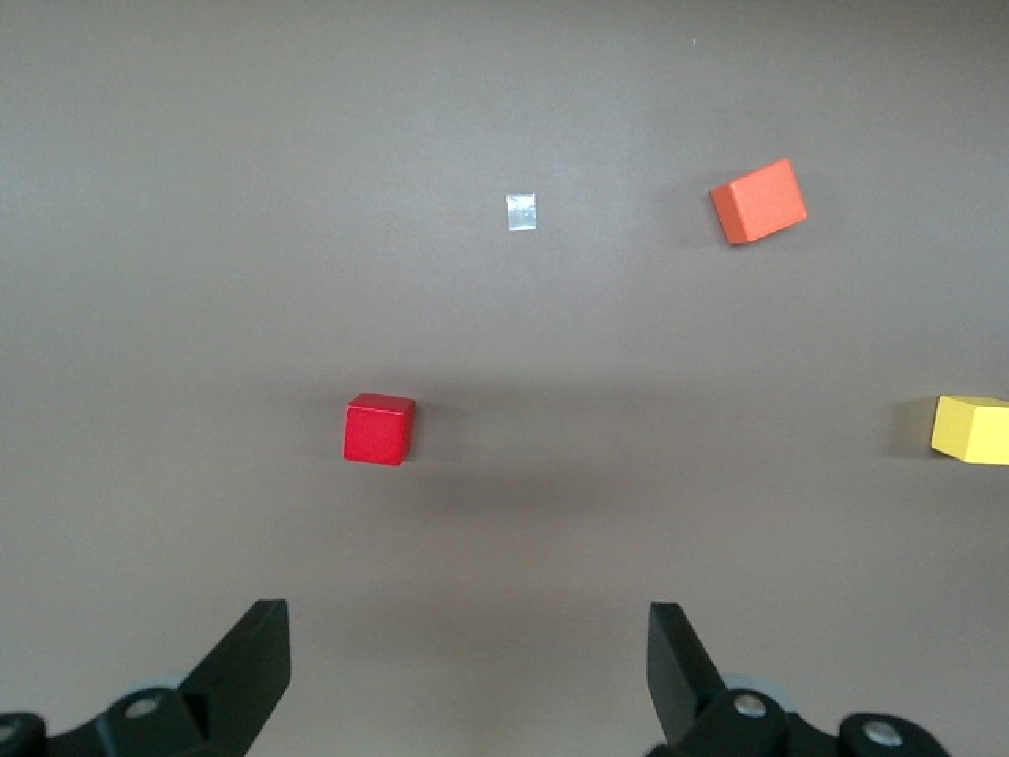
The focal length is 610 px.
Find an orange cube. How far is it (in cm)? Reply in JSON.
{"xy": [759, 204], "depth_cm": 47.5}
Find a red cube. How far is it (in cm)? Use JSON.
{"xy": [380, 421], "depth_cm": 50.7}
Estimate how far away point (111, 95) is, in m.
0.506
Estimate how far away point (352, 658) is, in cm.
60.7
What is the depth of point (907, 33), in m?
0.489
